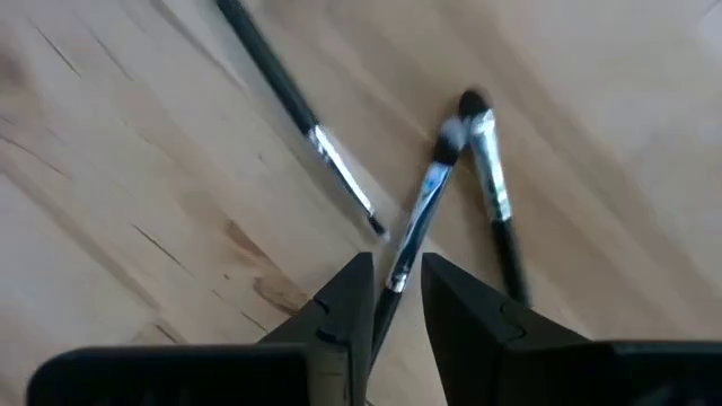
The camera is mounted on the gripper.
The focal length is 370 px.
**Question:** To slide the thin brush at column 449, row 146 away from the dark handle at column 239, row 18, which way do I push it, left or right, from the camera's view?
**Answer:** right

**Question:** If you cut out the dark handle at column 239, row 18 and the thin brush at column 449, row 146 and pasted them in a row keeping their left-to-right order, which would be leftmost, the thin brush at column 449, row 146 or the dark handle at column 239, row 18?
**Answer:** the dark handle

